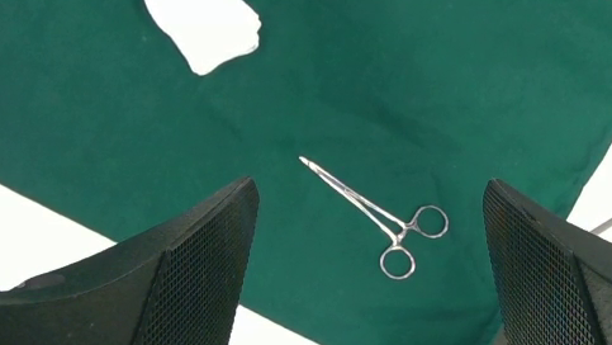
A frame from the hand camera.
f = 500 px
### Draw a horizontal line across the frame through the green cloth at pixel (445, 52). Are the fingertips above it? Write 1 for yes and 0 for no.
0.

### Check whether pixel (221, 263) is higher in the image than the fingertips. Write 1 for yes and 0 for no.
0.

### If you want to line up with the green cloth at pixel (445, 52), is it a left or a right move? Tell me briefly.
Horizontally, the green cloth at pixel (445, 52) is offset from the gripper to the right.

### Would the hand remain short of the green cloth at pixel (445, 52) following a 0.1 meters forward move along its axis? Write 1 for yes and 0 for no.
1

